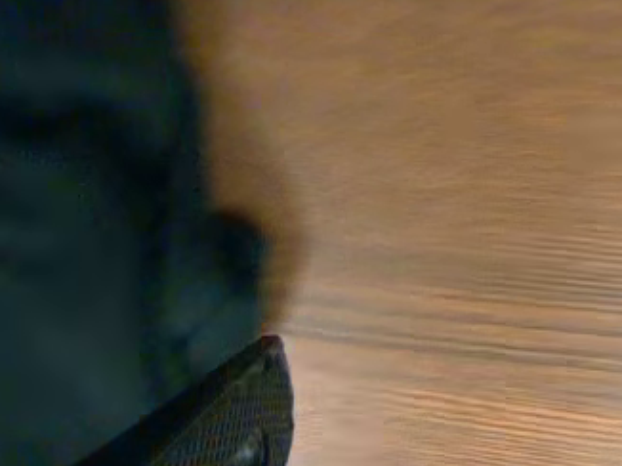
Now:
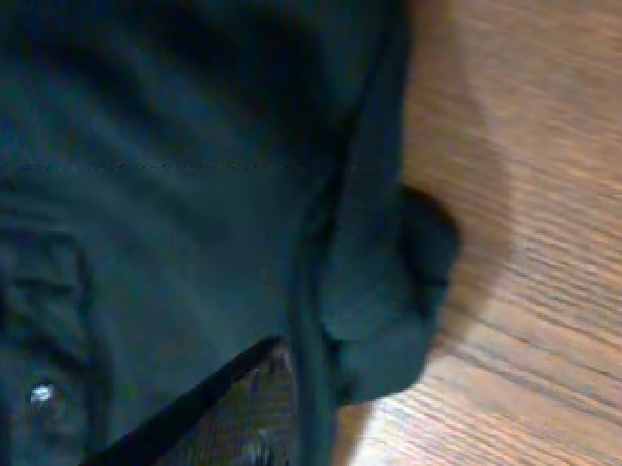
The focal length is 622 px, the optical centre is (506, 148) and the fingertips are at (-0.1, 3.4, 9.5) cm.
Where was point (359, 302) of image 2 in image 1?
[193, 299]
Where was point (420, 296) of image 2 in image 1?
[243, 288]
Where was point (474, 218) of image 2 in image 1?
[276, 223]
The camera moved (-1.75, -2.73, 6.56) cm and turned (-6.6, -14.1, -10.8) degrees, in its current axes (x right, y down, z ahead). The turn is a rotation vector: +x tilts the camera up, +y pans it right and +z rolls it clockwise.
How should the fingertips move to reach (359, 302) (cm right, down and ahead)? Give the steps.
Same point in image 1: (193, 299)
Lens distortion: small
With the camera's turn undone = (193, 299) rotated by (6.6, 14.1, 10.8) degrees = (356, 174)
Shift in y = 174 - 302 = -128 px
Pixels from centre = 174 - 148 = 26 px
Depth = (focal length * move down - pixels from centre * move ahead) / shift = (622 * (-2.73) - 26 * 6.56) / (-128) = (-1698.06 - 170.56) / (-128) = -1868.62 / (-128) = 14.6 cm
Right of the camera = (x - centre x) * depth / focal length = (359 - 506) * 14.6 / 622 = -3.5 cm
Down from the camera = (y - centre y) * depth / focal length = (302 - 148) * 14.6 / 622 = 3.6 cm
Offset = (right, down, depth) - fingertips = (-3.5, 3.6, 14.6) - (-0.1, 3.4, 9.5) = (-3.4, 0.2, 5.1) cm
Between the fingers? no
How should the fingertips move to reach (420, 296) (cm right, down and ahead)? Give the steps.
Same point in image 1: (243, 288)
Lens distortion: small
With the camera's turn undone = (243, 288) rotated by (6.6, 14.1, 10.8) degrees = (398, 174)
Shift in y = 174 - 296 = -122 px
Pixels from centre = 174 - 148 = 26 px
Depth = (focal length * move down - pixels from centre * move ahead) / shift = (622 * (-2.73) - 26 * 6.56) / (-122) = (-1698.06 - 170.56) / (-122) = -1868.62 / (-122) = 15.3 cm
Right of the camera = (x - centre x) * depth / focal length = (420 - 506) * 15.3 / 622 = -2.1 cm
Down from the camera = (y - centre y) * depth / focal length = (296 - 148) * 15.3 / 622 = 3.6 cm
Offset = (right, down, depth) - fingertips = (-2.1, 3.6, 15.3) - (-0.1, 3.4, 9.5) = (-2.0, 0.2, 5.8) cm
Between the fingers? no
